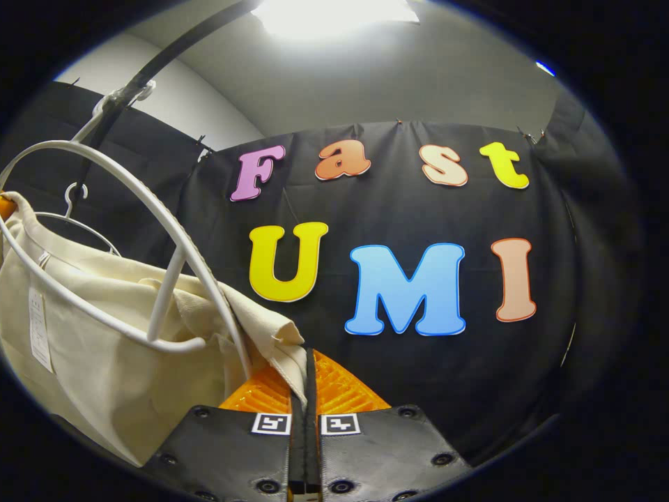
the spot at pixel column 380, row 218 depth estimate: 0.70 metres
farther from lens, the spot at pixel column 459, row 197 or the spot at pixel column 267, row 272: the spot at pixel column 267, row 272
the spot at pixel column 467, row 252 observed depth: 0.58 metres
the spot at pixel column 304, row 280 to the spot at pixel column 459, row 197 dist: 0.60 metres
